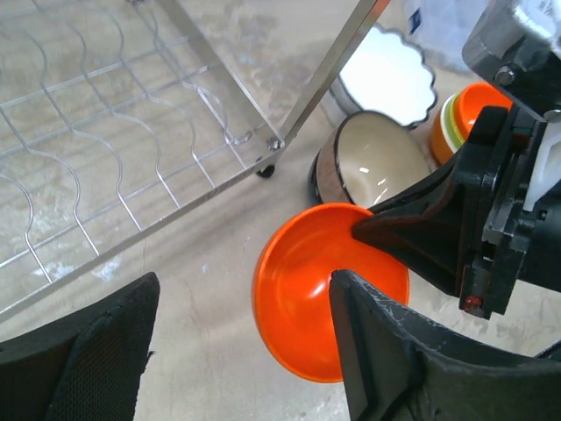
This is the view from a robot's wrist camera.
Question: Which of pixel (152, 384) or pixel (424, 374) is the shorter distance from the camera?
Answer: pixel (424, 374)

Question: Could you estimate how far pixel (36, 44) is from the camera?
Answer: 38.2 cm

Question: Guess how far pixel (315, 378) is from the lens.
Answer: 22.6 cm

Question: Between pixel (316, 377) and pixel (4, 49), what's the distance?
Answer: 42.4 cm

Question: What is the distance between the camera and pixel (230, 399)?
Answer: 33.8 cm

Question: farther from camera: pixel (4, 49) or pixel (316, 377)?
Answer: pixel (4, 49)

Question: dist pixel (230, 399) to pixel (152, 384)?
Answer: 7.2 cm

